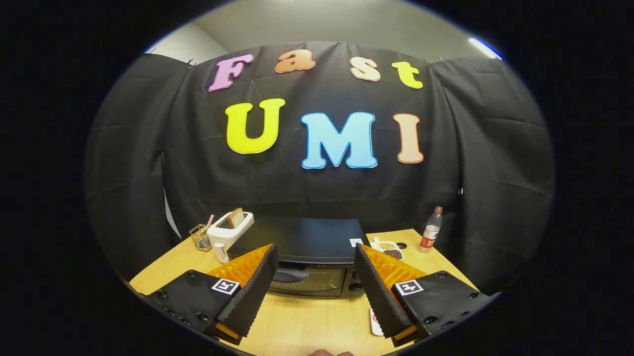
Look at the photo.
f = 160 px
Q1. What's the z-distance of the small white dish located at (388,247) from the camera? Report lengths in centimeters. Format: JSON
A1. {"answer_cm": 53.7}

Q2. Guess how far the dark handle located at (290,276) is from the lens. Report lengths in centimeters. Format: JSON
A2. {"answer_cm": 22.7}

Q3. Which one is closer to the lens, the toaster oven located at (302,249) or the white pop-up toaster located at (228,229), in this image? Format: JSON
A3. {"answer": "toaster oven"}

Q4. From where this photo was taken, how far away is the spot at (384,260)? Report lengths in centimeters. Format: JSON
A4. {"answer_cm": 9.9}

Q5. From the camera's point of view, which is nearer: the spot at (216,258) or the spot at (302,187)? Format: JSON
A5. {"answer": "spot at (216,258)"}

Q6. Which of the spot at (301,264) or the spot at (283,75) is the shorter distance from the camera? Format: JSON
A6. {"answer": "spot at (301,264)"}

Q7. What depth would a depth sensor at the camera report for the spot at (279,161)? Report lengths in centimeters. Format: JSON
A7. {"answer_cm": 68.2}

